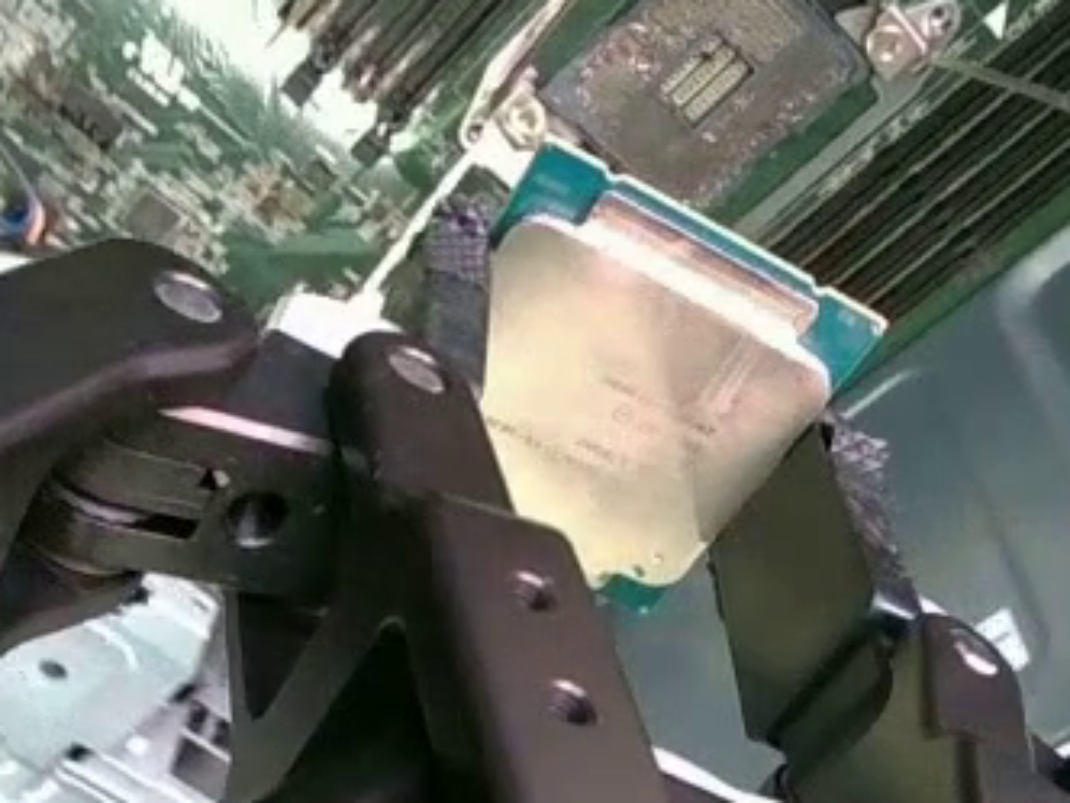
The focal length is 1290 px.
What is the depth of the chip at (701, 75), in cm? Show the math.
Physical size ≈ 4.7 cm
Endpoints: (635, 0), (767, 149)
Size in the image = √((767 - 635)² + (149 - 0)²) = 199 px
Distance = focal length · physical size / size in the image = 1290 · 4.7 / 199 = 30.5 cm
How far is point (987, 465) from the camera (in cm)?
28.7
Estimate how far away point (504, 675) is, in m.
0.08
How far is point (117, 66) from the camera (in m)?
0.30
